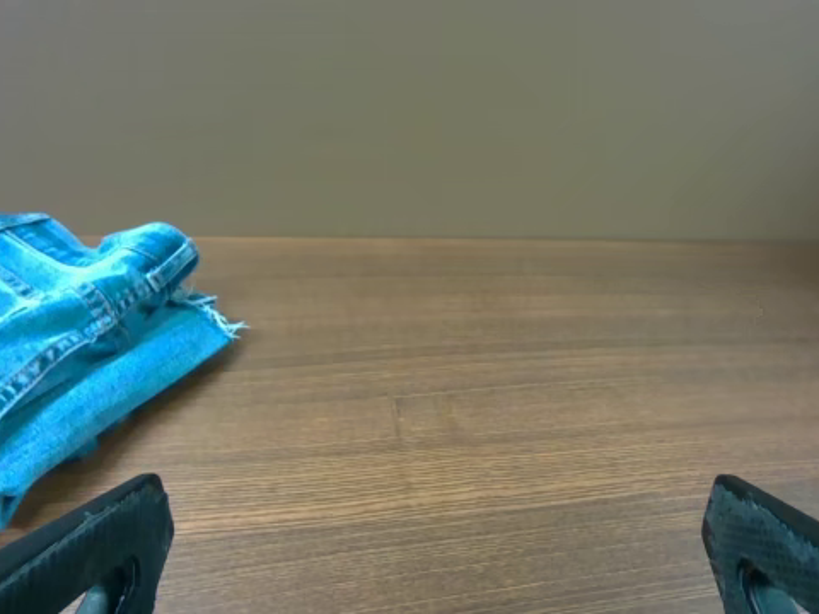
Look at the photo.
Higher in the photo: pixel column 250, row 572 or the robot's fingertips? the robot's fingertips
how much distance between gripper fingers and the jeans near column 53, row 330 0.312 meters
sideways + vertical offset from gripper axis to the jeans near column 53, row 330 left 0.223 meters and down 0.077 meters
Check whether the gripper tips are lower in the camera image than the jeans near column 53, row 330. yes
